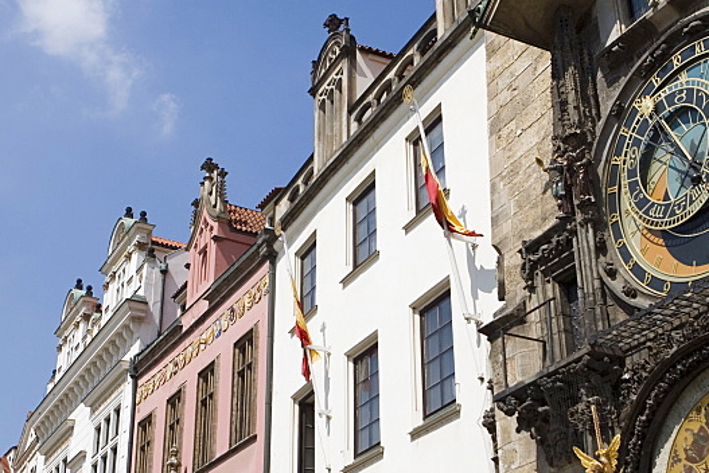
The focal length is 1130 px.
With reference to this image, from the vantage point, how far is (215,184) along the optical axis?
26611 millimetres

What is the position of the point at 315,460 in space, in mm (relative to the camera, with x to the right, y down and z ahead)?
(-632, 3627, 18119)

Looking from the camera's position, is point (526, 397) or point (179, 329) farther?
point (179, 329)

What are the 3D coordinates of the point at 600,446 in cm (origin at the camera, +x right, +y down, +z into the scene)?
(216, 185, 992)

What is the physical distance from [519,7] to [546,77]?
2.92 feet

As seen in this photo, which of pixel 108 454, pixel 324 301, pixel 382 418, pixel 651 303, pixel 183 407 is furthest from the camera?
pixel 108 454

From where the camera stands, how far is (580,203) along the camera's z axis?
11010 mm

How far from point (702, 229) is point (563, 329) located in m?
1.92

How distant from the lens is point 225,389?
22.7m

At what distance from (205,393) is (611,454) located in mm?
15140

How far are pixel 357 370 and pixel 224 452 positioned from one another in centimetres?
538

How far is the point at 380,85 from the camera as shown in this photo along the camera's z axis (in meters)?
18.6

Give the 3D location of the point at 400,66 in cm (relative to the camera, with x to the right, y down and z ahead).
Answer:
(72, -270, 1800)

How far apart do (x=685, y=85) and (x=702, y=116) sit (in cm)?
48

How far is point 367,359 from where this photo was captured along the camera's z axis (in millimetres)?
17201

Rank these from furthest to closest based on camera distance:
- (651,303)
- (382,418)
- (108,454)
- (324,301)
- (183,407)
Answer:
(108,454) > (183,407) > (324,301) > (382,418) > (651,303)

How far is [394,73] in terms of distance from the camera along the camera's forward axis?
1812 cm

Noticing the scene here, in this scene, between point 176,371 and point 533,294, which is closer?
point 533,294

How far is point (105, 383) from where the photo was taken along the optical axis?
3064cm

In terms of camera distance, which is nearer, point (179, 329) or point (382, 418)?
point (382, 418)

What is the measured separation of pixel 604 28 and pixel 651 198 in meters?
2.39

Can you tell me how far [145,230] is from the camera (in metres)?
32.0

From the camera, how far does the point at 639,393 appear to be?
9.68 metres
